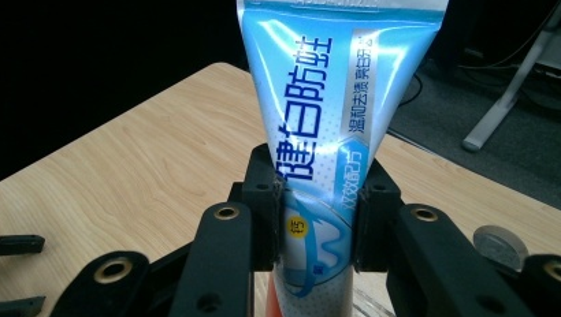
proximity winner point (160,306) vs point (142,112): Point (160,306).
measured distance point (487,226) to the toothpaste tube at (330,130): 32cm.
the toothpaste tube at (330,130) range from camera: 8cm.
point (279,271) depth (from camera): 9cm.
closest between point (409,34) and point (498,231): Point (409,34).
range point (498,231) to point (28,305): 47cm.
camera-to-point (487,226) distance: 32cm.
